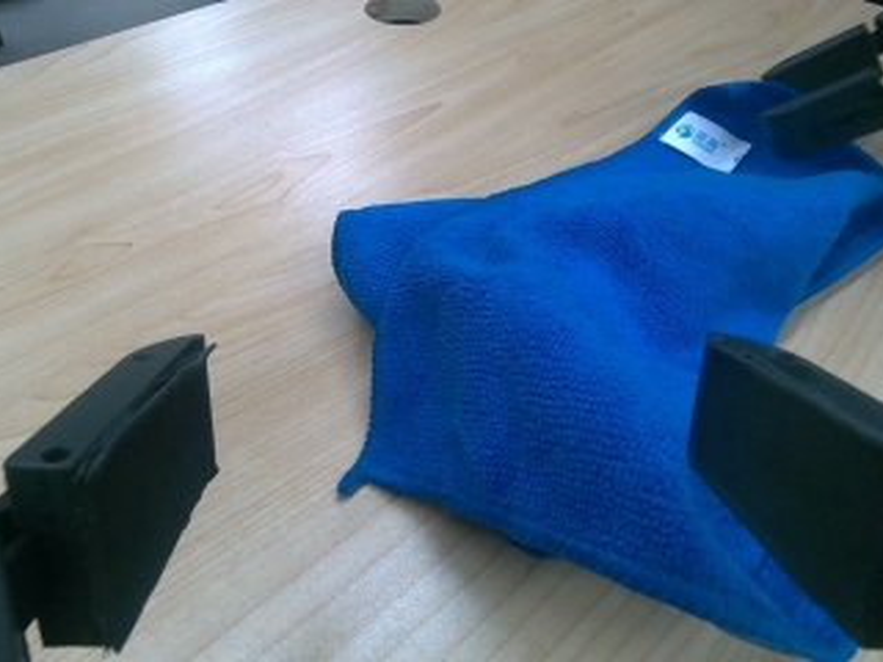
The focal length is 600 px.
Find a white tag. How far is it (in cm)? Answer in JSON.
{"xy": [696, 136], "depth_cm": 27.8}
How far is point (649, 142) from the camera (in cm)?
28.2
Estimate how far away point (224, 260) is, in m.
0.236
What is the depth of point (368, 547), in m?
0.164
